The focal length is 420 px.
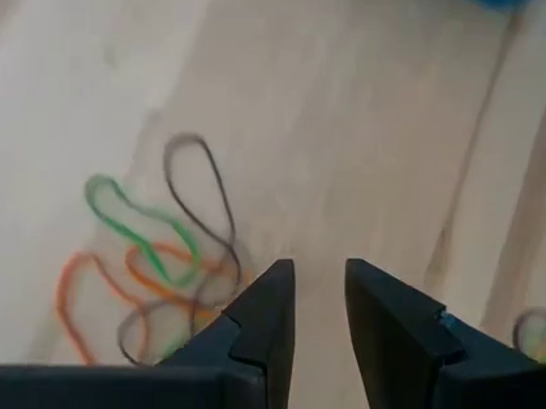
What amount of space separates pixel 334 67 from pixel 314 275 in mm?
130

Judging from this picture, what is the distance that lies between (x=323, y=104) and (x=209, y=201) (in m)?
0.093

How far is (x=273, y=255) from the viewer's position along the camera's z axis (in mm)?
247

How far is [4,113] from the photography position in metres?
0.227

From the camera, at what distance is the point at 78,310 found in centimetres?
22.4

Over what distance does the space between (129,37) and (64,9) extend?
0.122 feet

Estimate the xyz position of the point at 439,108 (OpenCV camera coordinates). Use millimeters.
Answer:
(111, -63, 278)

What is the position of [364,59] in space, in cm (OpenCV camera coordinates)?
(5.9, -9.3, 27.0)

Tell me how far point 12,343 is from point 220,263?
113mm

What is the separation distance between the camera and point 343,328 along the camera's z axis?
250 mm

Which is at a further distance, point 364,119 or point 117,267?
point 364,119

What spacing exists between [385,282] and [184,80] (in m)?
0.196

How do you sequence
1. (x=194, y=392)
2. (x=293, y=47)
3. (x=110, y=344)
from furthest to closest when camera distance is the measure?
1. (x=293, y=47)
2. (x=110, y=344)
3. (x=194, y=392)

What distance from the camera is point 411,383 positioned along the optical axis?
0.066m

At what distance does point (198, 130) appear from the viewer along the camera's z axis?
24.6cm

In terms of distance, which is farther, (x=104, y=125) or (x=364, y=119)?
(x=364, y=119)

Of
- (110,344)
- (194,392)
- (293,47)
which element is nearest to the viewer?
(194,392)

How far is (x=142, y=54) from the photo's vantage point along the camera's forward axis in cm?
24.4

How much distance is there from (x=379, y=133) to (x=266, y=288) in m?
0.204

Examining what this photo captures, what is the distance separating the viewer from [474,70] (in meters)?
0.286

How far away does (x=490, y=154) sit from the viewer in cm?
28.2

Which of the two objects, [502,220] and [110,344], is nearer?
[110,344]

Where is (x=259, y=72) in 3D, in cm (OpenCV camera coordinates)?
(-0.8, -8.0, 25.6)
